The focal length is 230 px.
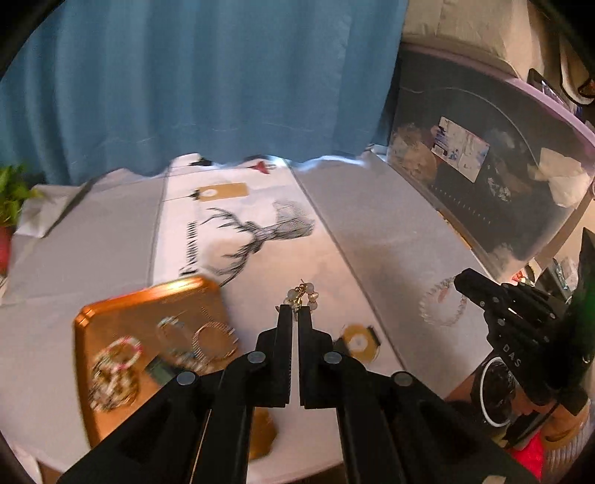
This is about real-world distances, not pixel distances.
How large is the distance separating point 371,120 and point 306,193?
311 mm

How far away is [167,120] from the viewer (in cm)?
42.5

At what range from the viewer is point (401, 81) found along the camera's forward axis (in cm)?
50.4

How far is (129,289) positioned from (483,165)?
734 millimetres

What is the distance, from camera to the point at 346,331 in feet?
0.965

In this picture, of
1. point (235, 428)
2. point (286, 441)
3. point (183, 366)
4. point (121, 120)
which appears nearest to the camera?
point (235, 428)

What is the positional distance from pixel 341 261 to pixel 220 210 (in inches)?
9.90

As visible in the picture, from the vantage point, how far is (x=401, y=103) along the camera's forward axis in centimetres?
54.6

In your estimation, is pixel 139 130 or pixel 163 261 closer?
pixel 163 261

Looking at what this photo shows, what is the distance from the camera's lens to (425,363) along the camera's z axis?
26.6cm

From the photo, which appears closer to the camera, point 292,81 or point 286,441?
point 286,441

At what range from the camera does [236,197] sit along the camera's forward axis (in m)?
0.463

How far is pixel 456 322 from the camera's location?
1.037 ft

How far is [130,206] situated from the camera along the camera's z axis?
16.17 inches

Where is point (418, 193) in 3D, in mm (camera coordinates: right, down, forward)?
(352, -171, 572)

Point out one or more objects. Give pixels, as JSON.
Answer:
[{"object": "gold-and-pearl bracelet", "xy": [299, 293]}]

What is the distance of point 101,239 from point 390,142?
85.5 cm

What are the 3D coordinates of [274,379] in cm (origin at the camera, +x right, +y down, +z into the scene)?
(-0.8, 4.5, 7.3)
